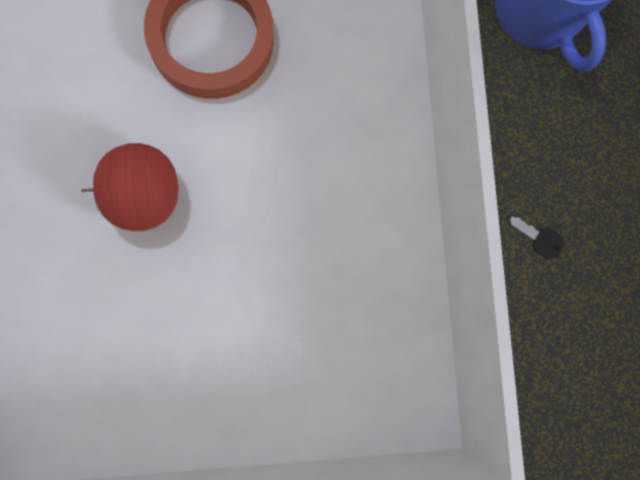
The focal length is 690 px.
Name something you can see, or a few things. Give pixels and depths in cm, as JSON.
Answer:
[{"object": "key", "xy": [540, 238], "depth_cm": 56.7}]

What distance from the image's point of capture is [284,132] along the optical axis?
1.852ft

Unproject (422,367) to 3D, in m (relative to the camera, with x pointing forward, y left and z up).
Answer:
(0.549, -0.081, -0.102)

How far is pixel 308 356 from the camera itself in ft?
1.786

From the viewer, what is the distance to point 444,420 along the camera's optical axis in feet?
1.788

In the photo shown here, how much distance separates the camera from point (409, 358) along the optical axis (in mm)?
549

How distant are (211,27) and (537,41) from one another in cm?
27.1

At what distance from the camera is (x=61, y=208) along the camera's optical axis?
54.7cm

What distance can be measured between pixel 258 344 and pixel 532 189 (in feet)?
0.850

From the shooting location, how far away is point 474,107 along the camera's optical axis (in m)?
0.454

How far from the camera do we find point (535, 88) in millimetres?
585

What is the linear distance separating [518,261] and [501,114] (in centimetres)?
12.4

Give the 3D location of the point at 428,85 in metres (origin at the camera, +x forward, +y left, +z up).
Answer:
(0.576, -0.090, 0.129)

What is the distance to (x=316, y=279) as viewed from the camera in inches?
21.73

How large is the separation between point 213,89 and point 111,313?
7.58 inches
